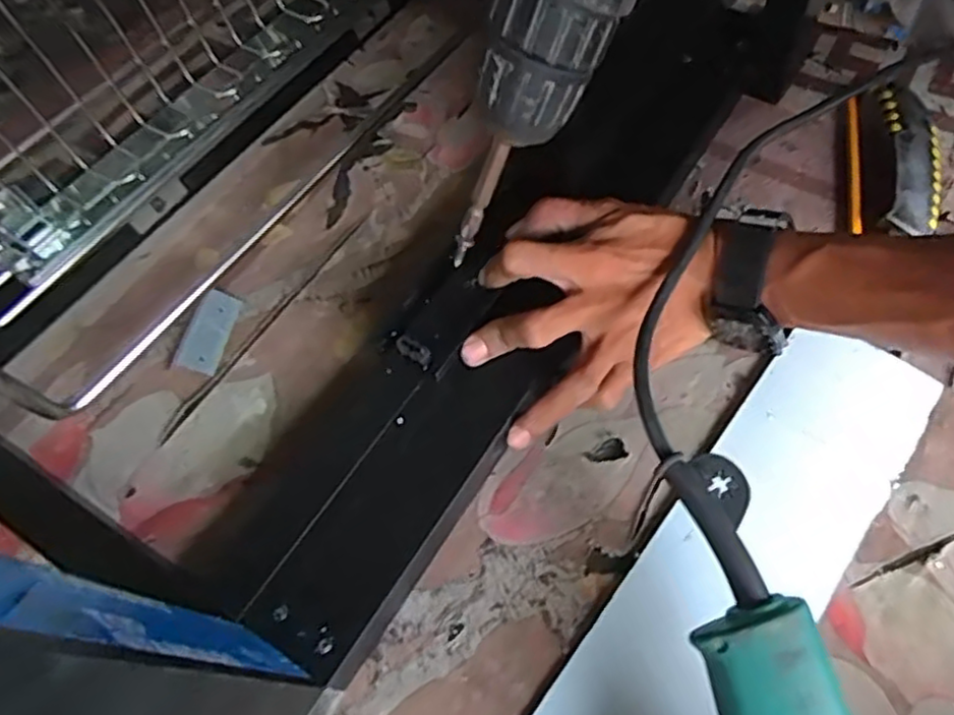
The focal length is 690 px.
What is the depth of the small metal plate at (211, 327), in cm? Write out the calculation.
Edges: (225, 292), (191, 371)
Actual span ≈ 4.9 cm
Span in the image = √((225 - 191)² + (371 - 292)²) = 86 px
Depth = focal length · actual span / span in the image = 690 · 4.9 / 86 = 39.3 cm
